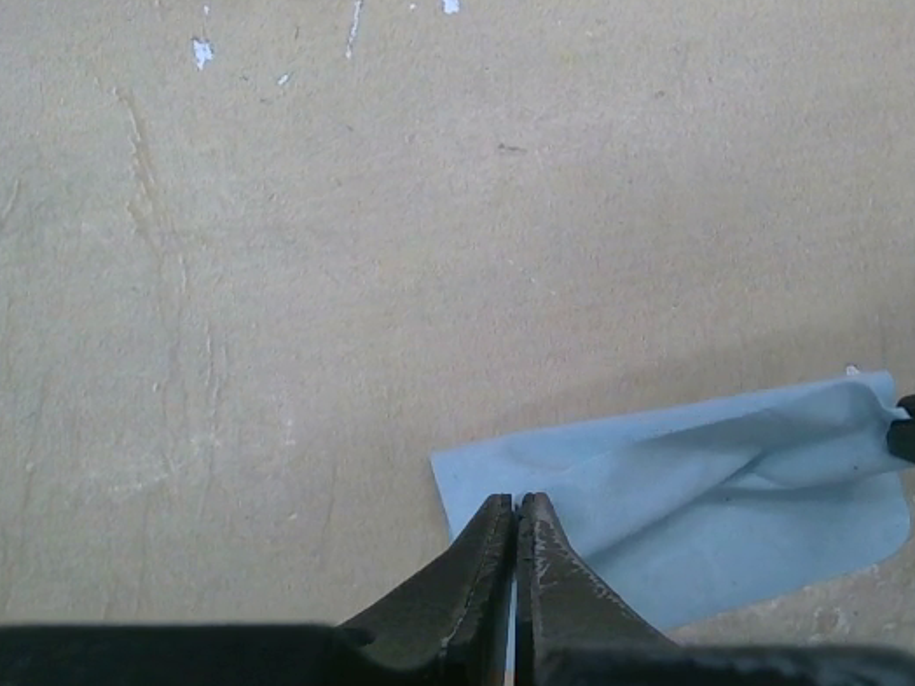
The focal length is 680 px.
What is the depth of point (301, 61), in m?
0.192
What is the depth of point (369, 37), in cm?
19.5
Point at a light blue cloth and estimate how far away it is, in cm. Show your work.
Location: (711, 507)
Edge pixels: (663, 411), (699, 618)
Apparent size = sqrt((699 - 663)^2 + (618 - 411)^2) = 210 px
True size ≈ 6.2 cm
Distance = focal length * true size / apparent size = 680 * 6.2 / 210 = 20.1 cm
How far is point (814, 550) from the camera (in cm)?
20.2
